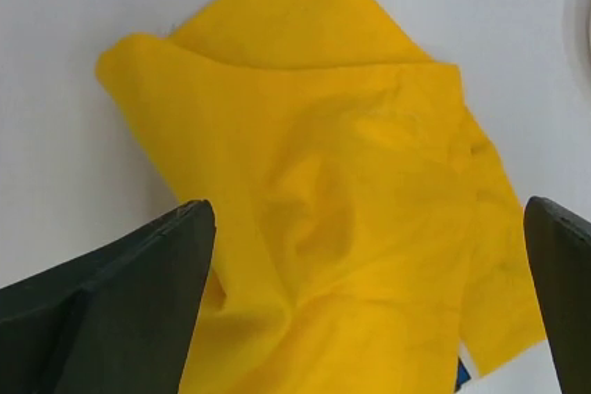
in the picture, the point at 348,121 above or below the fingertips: above
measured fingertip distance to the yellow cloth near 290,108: 26.0 cm
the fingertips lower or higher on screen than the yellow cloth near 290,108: lower
